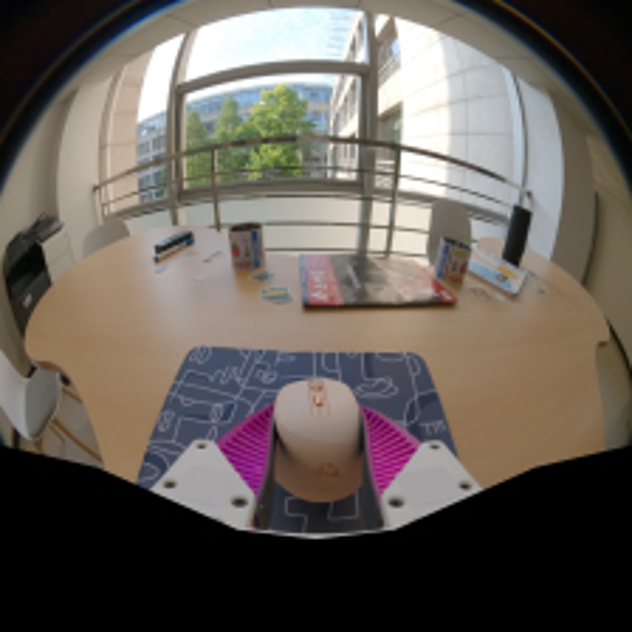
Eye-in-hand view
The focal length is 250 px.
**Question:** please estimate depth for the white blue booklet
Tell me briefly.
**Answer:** Close to 52.9 centimetres.

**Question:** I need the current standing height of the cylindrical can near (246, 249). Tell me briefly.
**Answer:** Its top is 8.3 centimetres up.

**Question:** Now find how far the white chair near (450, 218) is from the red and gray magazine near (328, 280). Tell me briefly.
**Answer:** My estimate is 123.3 centimetres.

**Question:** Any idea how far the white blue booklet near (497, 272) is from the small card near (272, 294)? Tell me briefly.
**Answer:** I'd say 58.6 centimetres.

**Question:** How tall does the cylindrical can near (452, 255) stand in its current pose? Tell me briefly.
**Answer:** It's 8.4 centimetres tall.

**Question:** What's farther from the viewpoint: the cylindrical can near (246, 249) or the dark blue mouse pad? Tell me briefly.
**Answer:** The cylindrical can is deeper.

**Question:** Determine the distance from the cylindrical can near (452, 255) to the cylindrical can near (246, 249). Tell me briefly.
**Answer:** Estimated: 42.0 centimetres.

